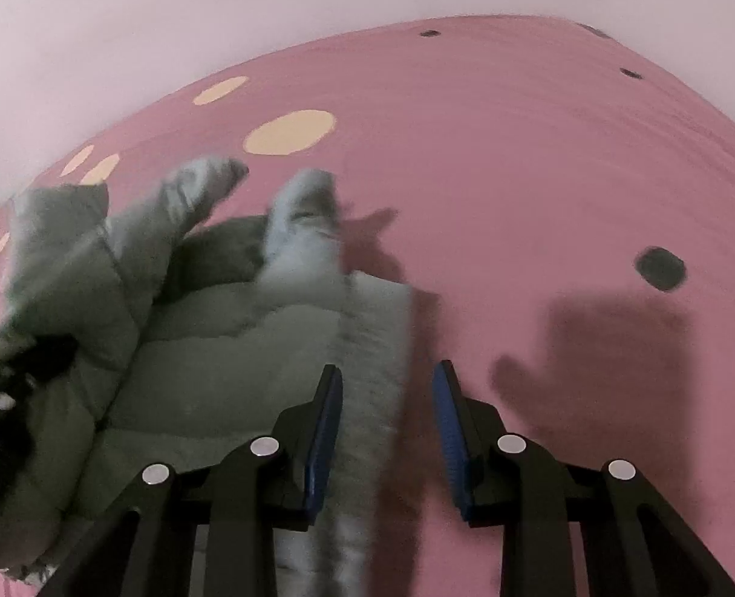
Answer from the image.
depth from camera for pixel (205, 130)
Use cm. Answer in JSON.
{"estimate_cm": 46}

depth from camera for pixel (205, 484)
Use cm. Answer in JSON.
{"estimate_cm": 7}

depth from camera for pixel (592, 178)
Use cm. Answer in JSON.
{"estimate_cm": 26}

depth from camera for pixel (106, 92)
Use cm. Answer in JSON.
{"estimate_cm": 57}

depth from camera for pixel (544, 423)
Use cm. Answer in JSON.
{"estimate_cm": 16}

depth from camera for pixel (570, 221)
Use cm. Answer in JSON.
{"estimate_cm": 23}

